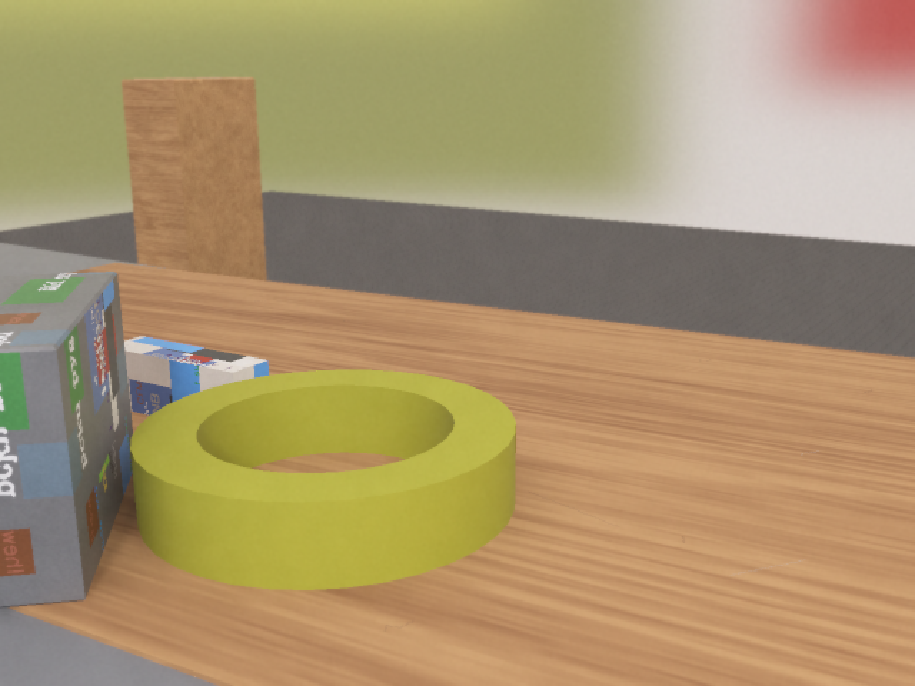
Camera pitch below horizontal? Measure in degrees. 15
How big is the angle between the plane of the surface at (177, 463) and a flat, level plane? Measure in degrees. 0
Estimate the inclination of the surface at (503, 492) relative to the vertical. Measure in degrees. 0
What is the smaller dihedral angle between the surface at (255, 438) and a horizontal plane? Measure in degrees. 90
